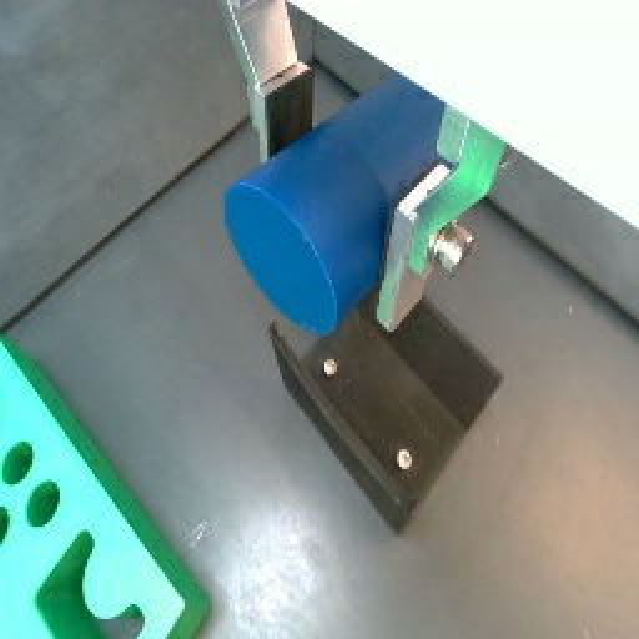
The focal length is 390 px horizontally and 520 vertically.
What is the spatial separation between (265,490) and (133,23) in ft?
1.119

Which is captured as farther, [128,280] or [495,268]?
[128,280]

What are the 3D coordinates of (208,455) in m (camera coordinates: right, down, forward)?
(-0.080, 0.077, 0.300)

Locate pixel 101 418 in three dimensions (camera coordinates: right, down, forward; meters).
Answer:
(-0.173, 0.059, 0.318)

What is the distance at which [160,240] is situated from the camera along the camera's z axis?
0.380 m

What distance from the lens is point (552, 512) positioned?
0.875 feet

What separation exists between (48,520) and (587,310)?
0.425m

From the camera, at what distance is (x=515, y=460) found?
0.281m

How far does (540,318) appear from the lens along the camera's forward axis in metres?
0.321

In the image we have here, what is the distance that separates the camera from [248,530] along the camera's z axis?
27.9 cm

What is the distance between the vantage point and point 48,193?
352 mm

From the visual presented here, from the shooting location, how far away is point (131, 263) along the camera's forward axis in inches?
14.68

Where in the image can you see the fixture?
(385, 400)

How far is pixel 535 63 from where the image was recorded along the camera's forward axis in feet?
0.213

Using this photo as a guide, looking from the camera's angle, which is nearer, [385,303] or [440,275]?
[385,303]

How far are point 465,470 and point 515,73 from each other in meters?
0.254

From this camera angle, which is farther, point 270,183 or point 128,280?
point 128,280

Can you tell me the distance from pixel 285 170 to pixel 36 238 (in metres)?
0.335
